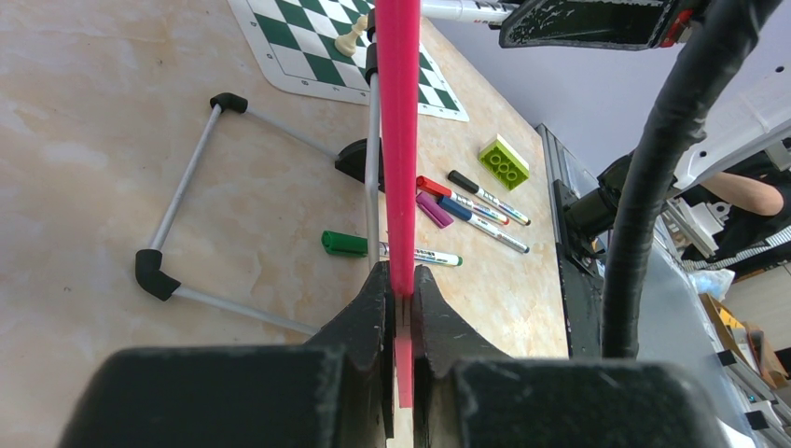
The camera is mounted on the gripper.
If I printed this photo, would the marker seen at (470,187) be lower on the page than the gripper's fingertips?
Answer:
No.
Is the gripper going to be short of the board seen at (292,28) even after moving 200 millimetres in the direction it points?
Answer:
yes
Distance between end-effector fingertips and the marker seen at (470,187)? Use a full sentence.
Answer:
The gap from the gripper tips to the marker seen at (470,187) is around 320 millimetres.
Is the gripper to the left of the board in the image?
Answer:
no
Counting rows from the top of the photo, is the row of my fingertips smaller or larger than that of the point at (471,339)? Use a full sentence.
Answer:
The row number is smaller for the fingertips.
